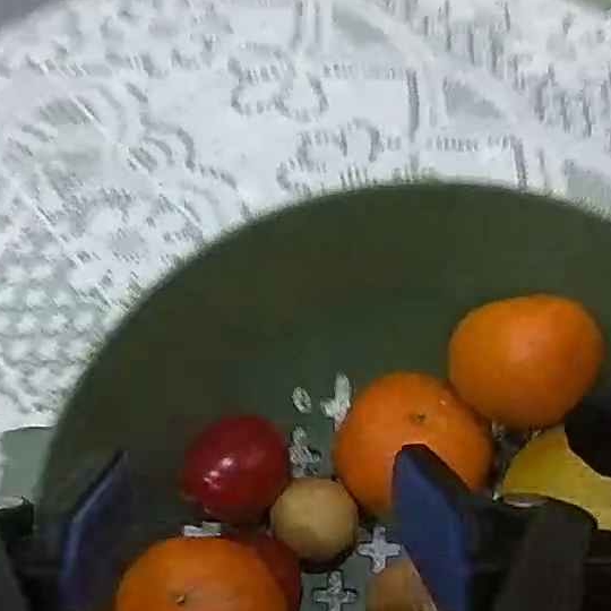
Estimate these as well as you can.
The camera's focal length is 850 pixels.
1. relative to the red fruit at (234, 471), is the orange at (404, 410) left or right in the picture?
right
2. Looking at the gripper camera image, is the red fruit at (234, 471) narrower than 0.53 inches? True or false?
False
